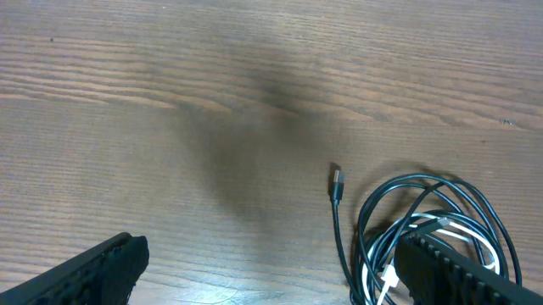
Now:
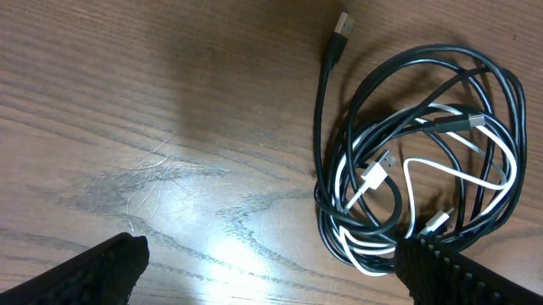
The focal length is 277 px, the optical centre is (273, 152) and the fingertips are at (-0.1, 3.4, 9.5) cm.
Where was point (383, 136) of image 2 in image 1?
[388, 244]
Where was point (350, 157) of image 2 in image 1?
[369, 264]
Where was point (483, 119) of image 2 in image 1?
[447, 219]
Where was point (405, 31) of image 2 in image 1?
[381, 169]
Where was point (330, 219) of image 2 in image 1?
out of view
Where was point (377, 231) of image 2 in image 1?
out of view
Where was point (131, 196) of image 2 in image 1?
out of view
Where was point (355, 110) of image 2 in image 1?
[362, 229]
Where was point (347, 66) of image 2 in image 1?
[349, 199]
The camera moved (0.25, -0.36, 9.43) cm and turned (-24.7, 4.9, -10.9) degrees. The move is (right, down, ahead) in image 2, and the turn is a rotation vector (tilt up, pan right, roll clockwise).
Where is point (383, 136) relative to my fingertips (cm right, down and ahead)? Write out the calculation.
In image 1: (388, 244)
Lens distortion: small
Without the rotation = (388, 244) rotated by (24.7, -4.9, 10.9) degrees = (349, 137)
Parallax in x = 349 − 383 = -34 px
Pixels from centre = 349 − 273 = 76 px
Depth = (focal length × move right − pixels from centre × move ahead) ÷ parallax = (277 × 0.25 − 76 × 9.43) ÷ (-34) = (69.25 − 716.68) ÷ (-34) = -647.43 ÷ (-34) = 19.0 cm
Right of the camera = (x − centre x) × depth ÷ focal length = (383 − 273) × 19.0 ÷ 277 = 7.5 cm
Down from the camera = (y − centre y) × depth ÷ focal length = (136 − 152) × 19.0 ÷ 277 = -1.1 cm
From the fingertips = (right, down, depth) − fingertips = (7.5, -1.1, 19.0) − (-0.1, 3.4, 9.5) = (7.6, -4.5, 9.5) cm
Between the fingers? no
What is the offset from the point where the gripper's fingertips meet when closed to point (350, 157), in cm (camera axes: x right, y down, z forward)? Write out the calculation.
In image 1: (369, 264)
Lens distortion: small
Without the rotation = (369, 264) rotated by (24.7, -4.9, 10.9) degrees = (327, 151)
Parallax in x = 327 − 350 = -23 px
Pixels from centre = 327 − 273 = 54 px
Depth = (focal length × move right − pixels from centre × move ahead) ÷ parallax = (277 × 0.25 − 54 × 9.43) ÷ (-23) = (69.25 − 509.22) ÷ (-23) = -439.97 ÷ (-23) = 19.1 cm
Right of the camera = (x − centre x) × depth ÷ focal length = (350 − 273) × 19.1 ÷ 277 = 5.3 cm
Down from the camera = (y − centre y) × depth ÷ focal length = (157 − 152) × 19.1 ÷ 277 = 0.3 cm
From the fingertips = (right, down, depth) − fingertips = (5.3, 0.3, 19.1) − (-0.1, 3.4, 9.5) = (5.4, -3.1, 9.6) cm
Between the fingers? no
